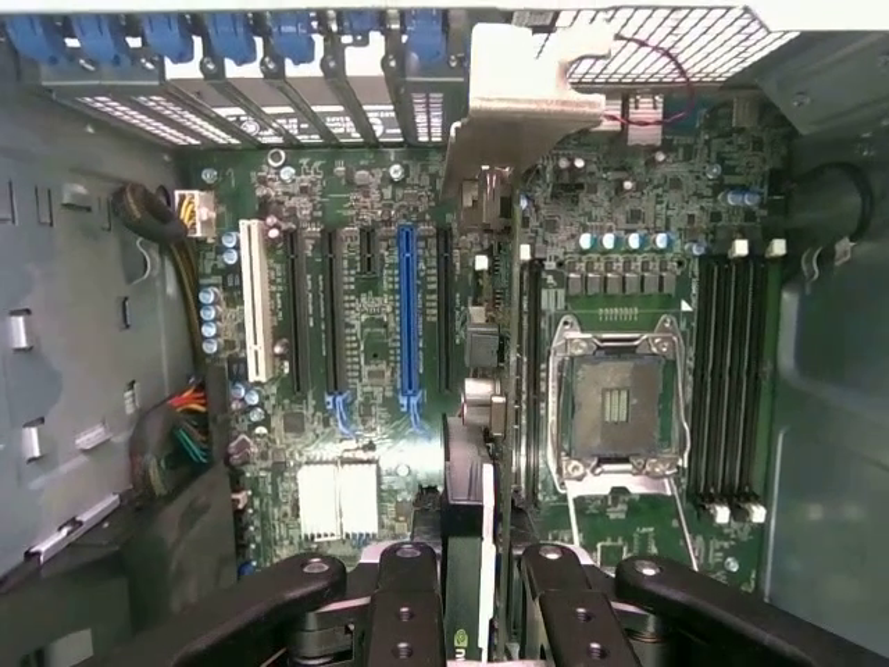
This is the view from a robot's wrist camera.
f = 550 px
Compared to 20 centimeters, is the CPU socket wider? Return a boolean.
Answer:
false
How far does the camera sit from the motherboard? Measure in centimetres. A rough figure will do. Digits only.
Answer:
29
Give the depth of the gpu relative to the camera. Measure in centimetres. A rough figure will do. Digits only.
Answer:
13
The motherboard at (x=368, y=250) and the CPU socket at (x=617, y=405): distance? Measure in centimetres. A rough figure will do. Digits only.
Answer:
16
